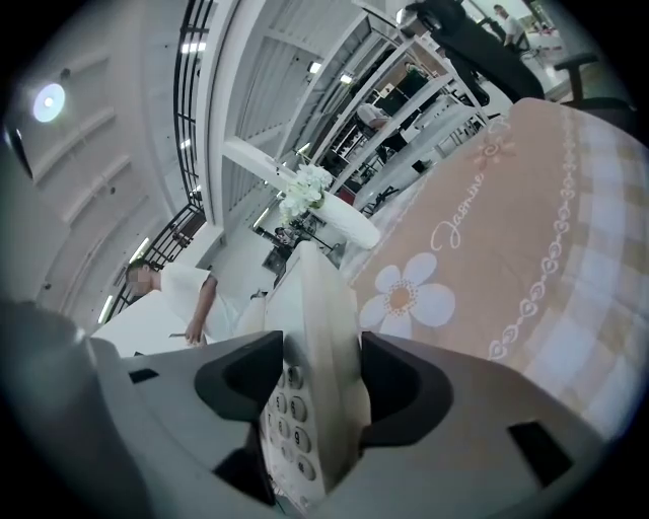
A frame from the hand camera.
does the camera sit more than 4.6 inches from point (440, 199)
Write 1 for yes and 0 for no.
1
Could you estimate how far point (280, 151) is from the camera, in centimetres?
Depth: 164.9 centimetres.
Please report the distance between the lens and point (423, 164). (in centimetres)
I'd say 184.8 centimetres.
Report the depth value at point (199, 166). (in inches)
Depth: 74.2 inches.
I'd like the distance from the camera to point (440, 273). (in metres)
0.193 metres, roughly.
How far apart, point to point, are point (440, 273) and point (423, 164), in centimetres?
256.1 centimetres or so.
